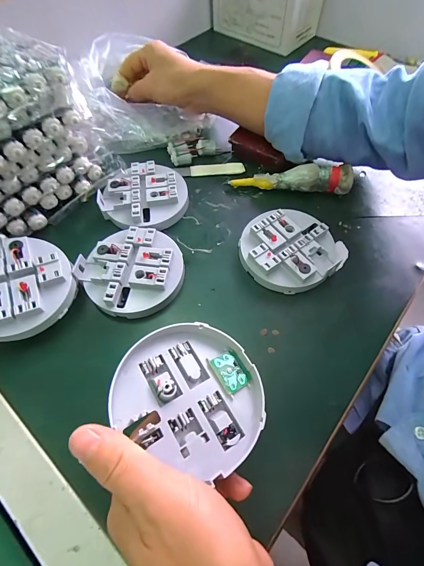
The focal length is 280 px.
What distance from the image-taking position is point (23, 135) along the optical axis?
0.283 meters

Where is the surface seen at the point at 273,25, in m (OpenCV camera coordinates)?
(0.112, -0.464, 0.507)

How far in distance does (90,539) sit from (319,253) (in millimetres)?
317

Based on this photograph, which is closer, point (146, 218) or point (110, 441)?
point (110, 441)

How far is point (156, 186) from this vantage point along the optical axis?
34.8 centimetres

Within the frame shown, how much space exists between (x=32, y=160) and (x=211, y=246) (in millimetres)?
210

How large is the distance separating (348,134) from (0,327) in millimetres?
399

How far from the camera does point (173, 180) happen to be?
35.0 cm

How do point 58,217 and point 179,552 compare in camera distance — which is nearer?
point 179,552

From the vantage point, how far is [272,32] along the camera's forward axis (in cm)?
51.4

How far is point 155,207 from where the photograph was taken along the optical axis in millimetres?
343

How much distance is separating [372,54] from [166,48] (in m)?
0.383

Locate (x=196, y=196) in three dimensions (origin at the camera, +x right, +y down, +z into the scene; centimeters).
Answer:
(-2.1, -11.3, 36.8)

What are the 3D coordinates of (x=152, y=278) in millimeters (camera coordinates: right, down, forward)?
(-60, -4, 284)

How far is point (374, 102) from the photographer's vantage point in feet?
0.985

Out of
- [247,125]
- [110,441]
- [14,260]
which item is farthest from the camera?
[247,125]

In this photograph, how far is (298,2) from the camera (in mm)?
484

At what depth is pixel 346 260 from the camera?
320 mm

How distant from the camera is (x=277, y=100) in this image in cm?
32.6

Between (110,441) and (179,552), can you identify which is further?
(110,441)

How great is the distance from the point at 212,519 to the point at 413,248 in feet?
1.119

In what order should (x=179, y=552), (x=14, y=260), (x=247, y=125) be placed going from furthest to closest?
(x=247, y=125), (x=14, y=260), (x=179, y=552)

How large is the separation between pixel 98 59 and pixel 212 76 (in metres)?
0.197
